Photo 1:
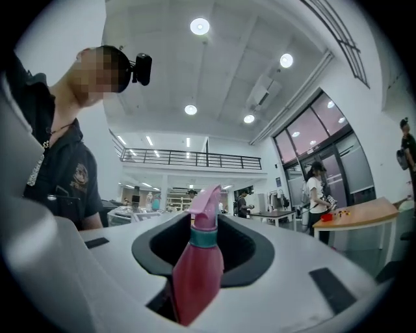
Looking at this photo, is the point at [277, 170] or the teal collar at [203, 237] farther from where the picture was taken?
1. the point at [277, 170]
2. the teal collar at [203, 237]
1
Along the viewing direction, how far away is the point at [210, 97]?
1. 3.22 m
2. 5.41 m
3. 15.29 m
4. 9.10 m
1
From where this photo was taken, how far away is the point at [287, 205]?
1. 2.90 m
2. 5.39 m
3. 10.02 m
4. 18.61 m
1
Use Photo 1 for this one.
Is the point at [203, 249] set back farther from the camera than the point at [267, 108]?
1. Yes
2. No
2
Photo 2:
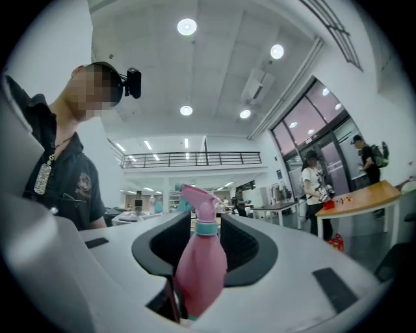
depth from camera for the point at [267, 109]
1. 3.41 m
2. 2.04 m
1
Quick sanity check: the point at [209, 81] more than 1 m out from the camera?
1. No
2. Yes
2
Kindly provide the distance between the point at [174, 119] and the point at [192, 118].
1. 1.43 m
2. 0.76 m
2
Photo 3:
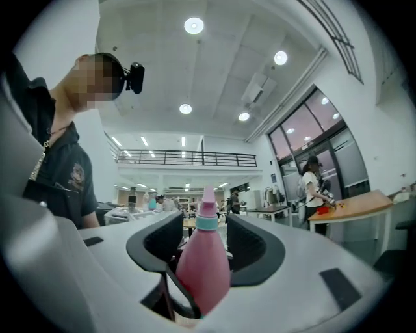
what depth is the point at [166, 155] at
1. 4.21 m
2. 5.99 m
1
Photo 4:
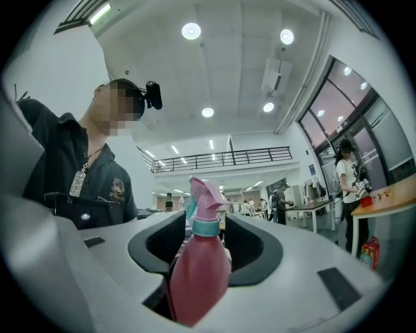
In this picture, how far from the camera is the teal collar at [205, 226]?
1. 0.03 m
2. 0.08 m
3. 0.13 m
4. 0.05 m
2
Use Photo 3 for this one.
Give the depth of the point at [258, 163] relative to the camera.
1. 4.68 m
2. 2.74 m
1
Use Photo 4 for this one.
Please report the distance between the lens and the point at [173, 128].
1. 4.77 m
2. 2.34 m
1
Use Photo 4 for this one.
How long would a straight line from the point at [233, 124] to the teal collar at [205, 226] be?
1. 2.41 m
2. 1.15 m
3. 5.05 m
3
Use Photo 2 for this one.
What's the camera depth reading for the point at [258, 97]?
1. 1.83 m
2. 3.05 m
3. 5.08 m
2
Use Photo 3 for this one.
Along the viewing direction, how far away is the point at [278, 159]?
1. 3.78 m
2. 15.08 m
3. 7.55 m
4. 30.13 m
1
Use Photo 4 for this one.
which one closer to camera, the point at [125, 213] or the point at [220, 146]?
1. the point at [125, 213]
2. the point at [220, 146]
1
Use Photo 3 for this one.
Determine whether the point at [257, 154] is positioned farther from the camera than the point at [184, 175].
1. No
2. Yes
2
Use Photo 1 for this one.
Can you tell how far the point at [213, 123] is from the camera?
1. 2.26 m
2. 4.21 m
2
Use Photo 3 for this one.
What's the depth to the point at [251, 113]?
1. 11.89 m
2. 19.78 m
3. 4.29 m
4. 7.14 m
3
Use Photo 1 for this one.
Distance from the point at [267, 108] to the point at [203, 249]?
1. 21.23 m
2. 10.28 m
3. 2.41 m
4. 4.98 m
4
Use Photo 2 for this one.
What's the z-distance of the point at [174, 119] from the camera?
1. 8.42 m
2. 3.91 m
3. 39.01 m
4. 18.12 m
2
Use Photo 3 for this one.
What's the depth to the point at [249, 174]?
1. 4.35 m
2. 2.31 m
1
